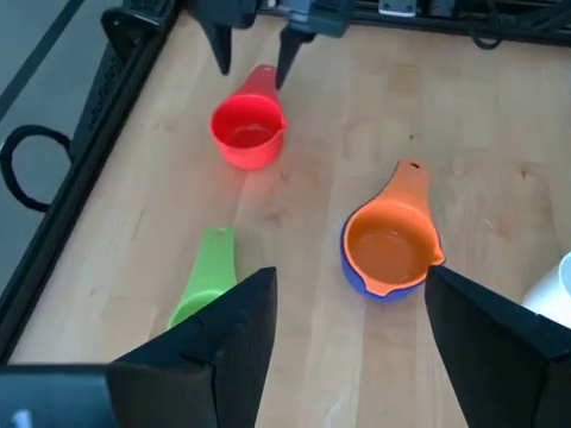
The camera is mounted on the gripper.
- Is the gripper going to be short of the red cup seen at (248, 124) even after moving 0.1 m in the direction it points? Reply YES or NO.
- YES.
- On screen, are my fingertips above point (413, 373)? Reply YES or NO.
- YES.
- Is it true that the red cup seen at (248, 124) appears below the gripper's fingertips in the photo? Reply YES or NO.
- NO.
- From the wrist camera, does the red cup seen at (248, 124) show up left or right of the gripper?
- Going by the photo, left.
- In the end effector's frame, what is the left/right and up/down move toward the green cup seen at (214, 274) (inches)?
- It's 4.2 in to the left and 4.2 in down in the gripper's frame.
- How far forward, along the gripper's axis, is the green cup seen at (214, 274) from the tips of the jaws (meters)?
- Estimated 0.203 m.
